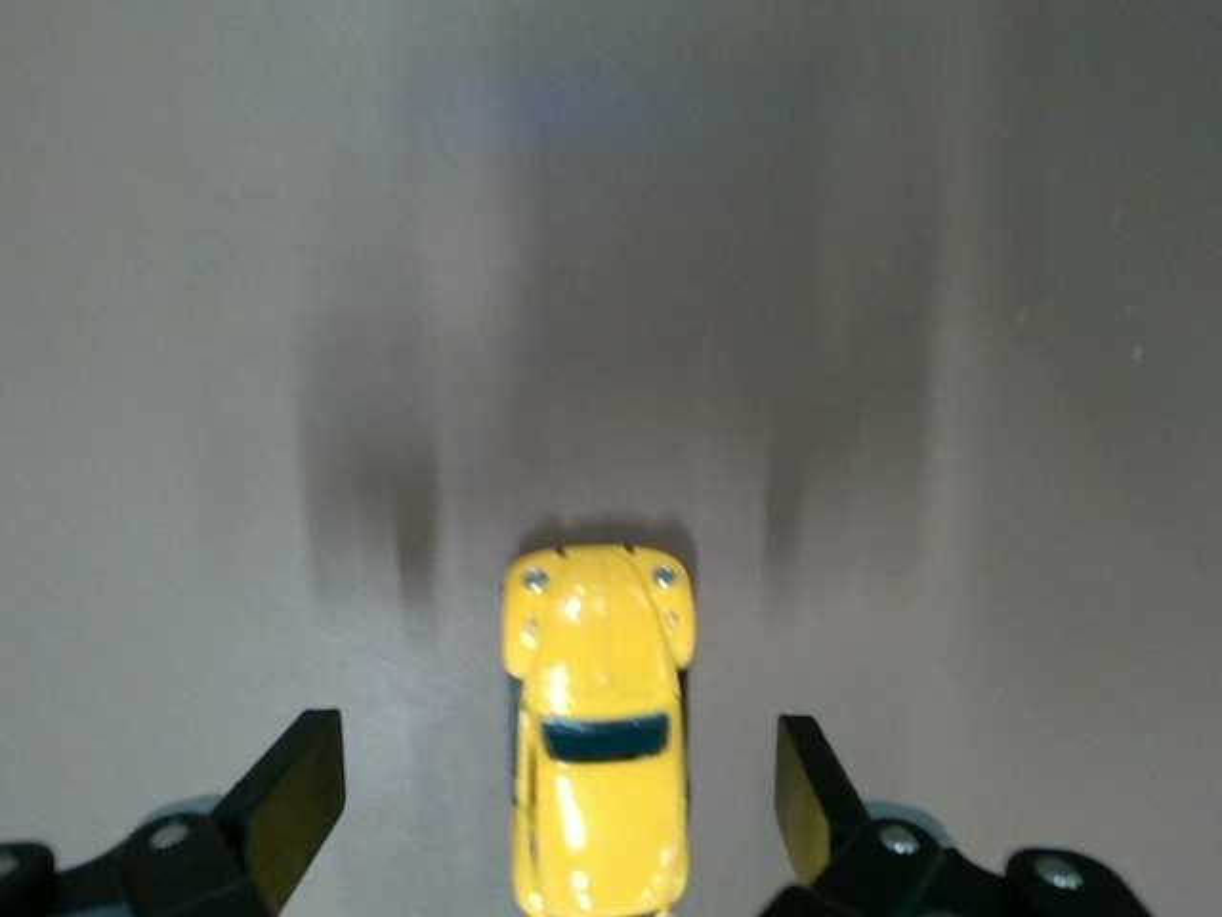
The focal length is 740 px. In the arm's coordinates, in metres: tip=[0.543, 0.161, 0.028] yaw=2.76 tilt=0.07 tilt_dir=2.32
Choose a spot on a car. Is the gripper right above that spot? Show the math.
Car: pixel (594, 757)
Where the gripper would land: (566, 718)
Error right in the image ≈ 0.006 m
Error up in the image ≈ -0.009 m
Image right, in the arm's axes = (cos(yaw), sin(yaw)) = (cos(2.76), sin(2.76)) = (-0.928, 0.372)
Image up, in the arm's axes = (-sin(yaw), cos(yaw)) = (-0.372, -0.928)
Move = error right * image right + error up * image up = 0.006 * (-0.928, 0.372) + (-0.009) * (-0.372, -0.928) = (-0.002, 0.011) m
New position = tip + move = (0.543, 0.161) + (-0.002, 0.011) = (0.541, 0.172) m
Length of the move = sqrt((-0.002)^2 + 0.011^2) = 0.011 m
Lined up (within 0.02 m)? 0.011 < 0.02, so yes
